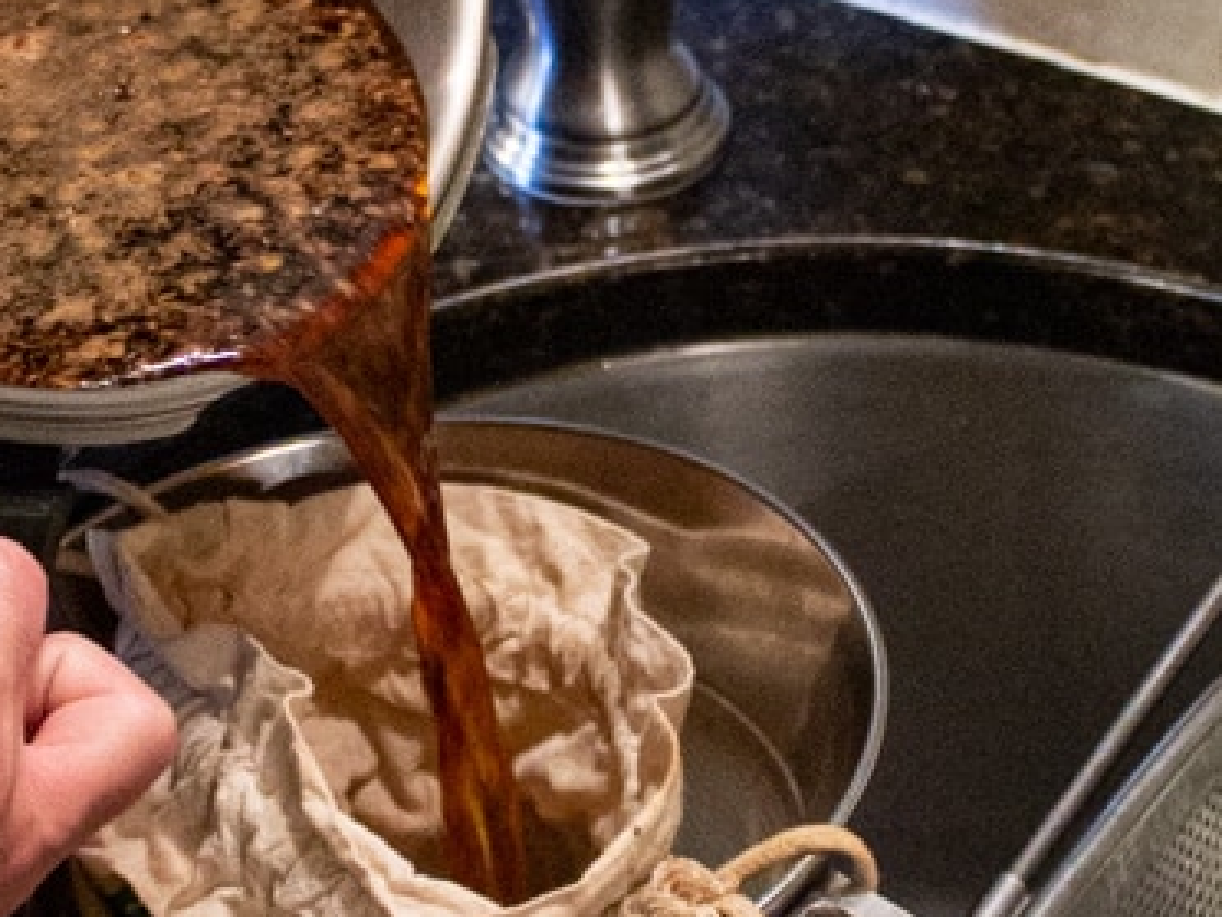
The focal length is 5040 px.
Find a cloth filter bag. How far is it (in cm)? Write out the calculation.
Location: (362, 767)
Endpoints: (126, 652), (648, 875)
Size in the image = sqrt((648 - 126)^2 + (875 - 652)^2) = 568 px
True size: about 12.5 cm
Distance from the camera = focal length * true size / size in the image = 5040 * 12.5 / 568 = 110.9 cm
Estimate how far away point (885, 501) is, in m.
1.31
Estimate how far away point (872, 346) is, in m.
1.29
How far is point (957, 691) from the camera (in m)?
1.30
